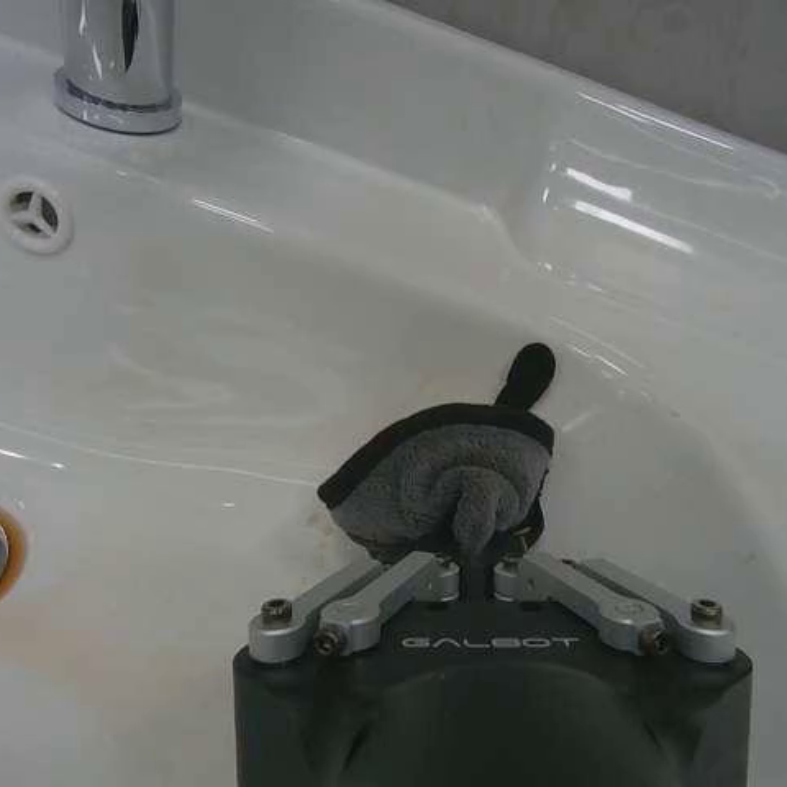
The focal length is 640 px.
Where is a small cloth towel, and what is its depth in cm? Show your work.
Pixel: (450, 479)
Edge pixels: (361, 543), (553, 432)
Size in the image = √((553 − 361)² + (543 − 432)²) = 222 px
True size ≈ 7.3 cm
Depth = focal length × true size ÷ size in the image = 640 × 7.3 ÷ 222 = 21.0 cm
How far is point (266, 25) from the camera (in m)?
0.289
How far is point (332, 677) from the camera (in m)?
0.113
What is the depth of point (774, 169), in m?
0.308
